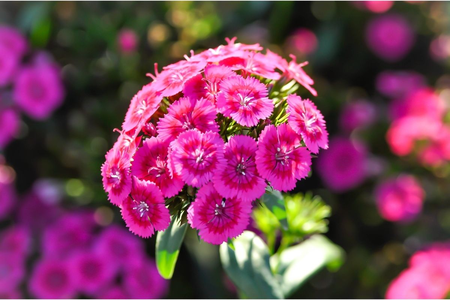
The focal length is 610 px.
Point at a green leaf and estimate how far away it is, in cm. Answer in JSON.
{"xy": [169, 247], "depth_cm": 25.2}
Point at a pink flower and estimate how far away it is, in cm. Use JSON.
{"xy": [282, 157], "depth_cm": 21.5}
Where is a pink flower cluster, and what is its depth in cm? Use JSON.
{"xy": [213, 141], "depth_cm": 20.9}
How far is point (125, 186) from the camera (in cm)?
21.7
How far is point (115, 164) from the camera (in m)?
0.223
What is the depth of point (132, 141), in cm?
22.1
